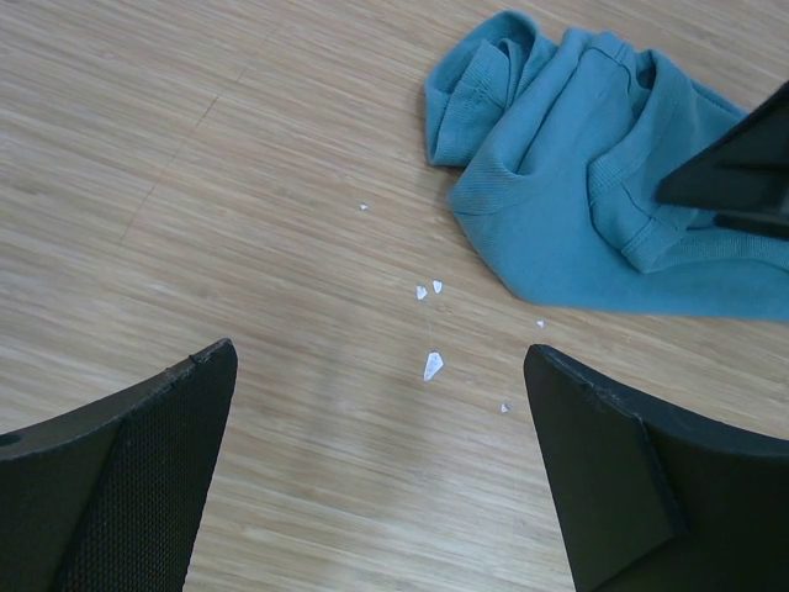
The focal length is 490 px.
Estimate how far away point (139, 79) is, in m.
0.270
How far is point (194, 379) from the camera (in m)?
0.119
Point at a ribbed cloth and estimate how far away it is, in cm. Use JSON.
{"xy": [565, 132], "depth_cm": 26.8}
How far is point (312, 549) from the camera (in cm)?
23.1
